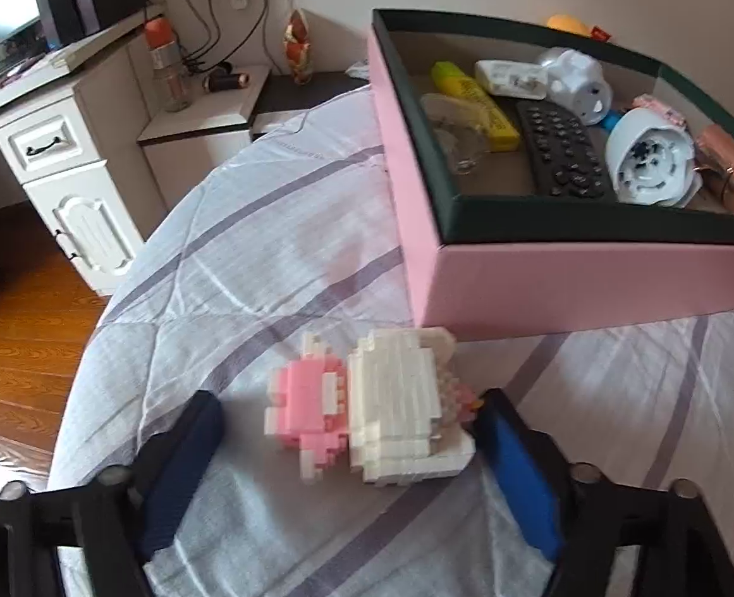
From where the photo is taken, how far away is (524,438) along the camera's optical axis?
0.281 ft

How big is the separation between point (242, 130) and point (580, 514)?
3.034 feet

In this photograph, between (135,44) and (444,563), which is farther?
(135,44)

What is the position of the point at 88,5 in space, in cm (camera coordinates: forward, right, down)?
(51.5, -61.9, -66.6)

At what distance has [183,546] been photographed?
0.272 feet

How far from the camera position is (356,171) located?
183 mm

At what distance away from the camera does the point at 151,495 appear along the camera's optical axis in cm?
6.3

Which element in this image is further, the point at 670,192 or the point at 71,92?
the point at 71,92

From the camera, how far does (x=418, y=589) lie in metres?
0.08

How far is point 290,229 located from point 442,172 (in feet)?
0.27

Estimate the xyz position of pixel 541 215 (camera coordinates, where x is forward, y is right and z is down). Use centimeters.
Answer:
(8.9, 4.4, -2.0)

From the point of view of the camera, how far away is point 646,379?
11.6 centimetres

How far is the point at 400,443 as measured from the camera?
0.09 meters

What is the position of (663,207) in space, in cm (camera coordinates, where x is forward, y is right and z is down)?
(8.9, 8.9, -2.6)

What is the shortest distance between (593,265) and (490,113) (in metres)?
0.14

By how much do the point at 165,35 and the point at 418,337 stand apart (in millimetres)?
972

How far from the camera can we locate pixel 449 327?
0.12 m

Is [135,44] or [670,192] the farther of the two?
[135,44]

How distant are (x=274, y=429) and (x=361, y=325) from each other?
50 mm

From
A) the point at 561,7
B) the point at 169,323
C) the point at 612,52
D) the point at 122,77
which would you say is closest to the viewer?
the point at 169,323

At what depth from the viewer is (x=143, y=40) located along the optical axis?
69.5cm

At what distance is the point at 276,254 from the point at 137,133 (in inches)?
35.95

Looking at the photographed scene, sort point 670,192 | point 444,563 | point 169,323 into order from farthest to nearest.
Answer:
point 670,192 > point 169,323 > point 444,563
